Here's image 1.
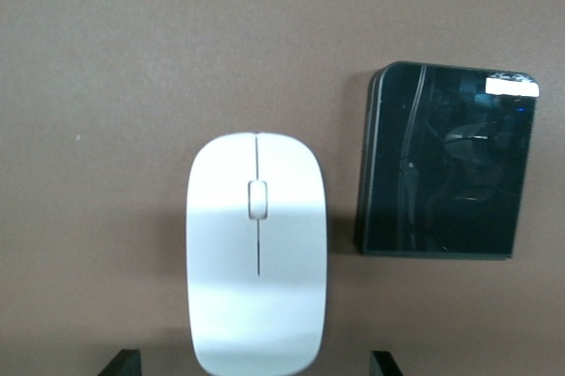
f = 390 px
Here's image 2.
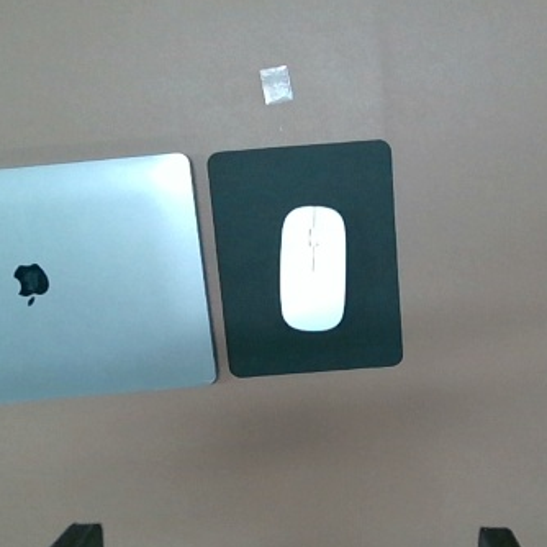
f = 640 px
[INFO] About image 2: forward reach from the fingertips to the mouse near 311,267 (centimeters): 41.6
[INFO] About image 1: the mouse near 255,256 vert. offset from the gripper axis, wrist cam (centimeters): up: 4.6
